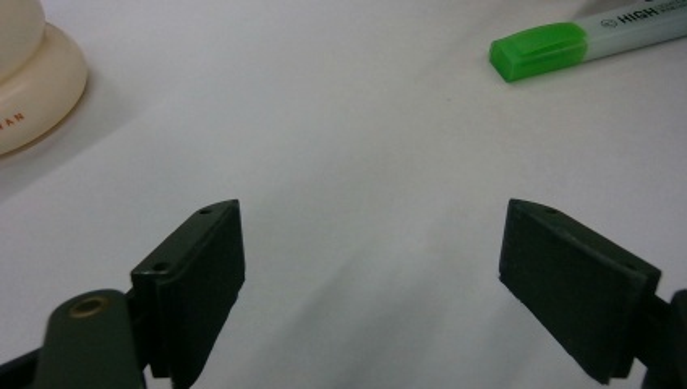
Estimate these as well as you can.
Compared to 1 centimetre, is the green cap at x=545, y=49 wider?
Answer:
yes
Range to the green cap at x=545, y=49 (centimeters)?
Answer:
17.5
